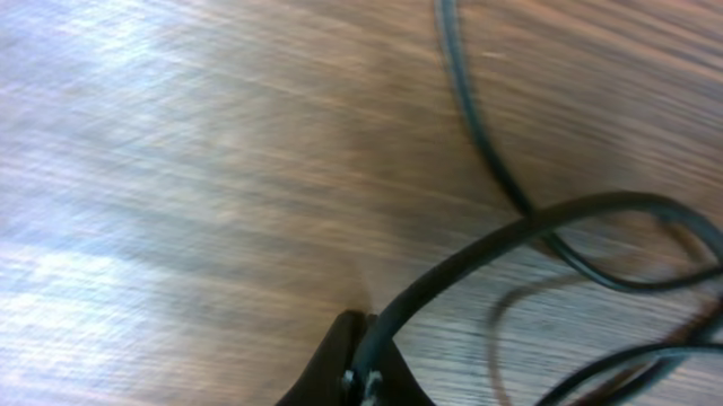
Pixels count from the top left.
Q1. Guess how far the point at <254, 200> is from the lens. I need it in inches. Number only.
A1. 3.4

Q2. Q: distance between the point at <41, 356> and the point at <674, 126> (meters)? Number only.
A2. 0.173

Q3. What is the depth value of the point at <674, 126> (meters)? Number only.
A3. 0.097

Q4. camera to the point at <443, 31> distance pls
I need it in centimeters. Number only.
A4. 8.4

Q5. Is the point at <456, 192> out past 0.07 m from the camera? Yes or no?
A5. Yes.

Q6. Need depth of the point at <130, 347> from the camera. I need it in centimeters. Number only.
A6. 9.2

